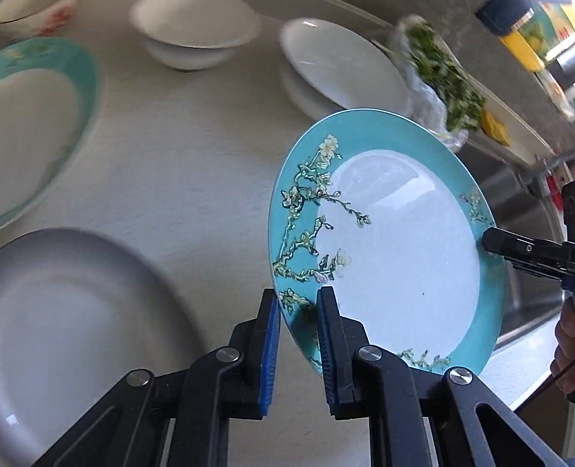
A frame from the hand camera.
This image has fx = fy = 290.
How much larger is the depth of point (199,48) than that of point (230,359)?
5.9 inches.
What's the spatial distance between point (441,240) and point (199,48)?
10.0 inches.
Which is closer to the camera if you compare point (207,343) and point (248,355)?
Point (248,355).
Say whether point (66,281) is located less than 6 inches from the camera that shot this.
No.
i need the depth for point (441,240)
6.7 inches.
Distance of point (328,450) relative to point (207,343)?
6.1 inches.
